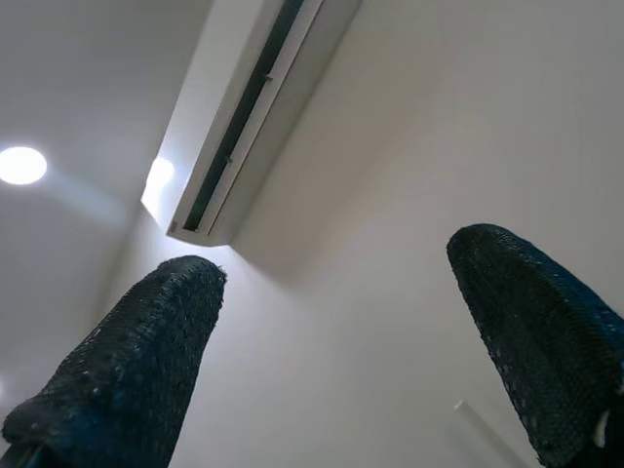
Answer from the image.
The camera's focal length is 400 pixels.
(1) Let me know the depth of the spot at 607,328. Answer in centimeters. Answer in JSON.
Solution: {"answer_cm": 6.0}
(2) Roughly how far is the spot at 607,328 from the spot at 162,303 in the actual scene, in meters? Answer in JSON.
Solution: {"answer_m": 0.073}
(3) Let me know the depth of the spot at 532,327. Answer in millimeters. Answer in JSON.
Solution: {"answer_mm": 72}
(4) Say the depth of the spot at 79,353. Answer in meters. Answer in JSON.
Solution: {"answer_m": 0.062}
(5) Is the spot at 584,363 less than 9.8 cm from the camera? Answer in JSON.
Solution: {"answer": true}
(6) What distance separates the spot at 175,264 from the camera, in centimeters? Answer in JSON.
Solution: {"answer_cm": 8.8}
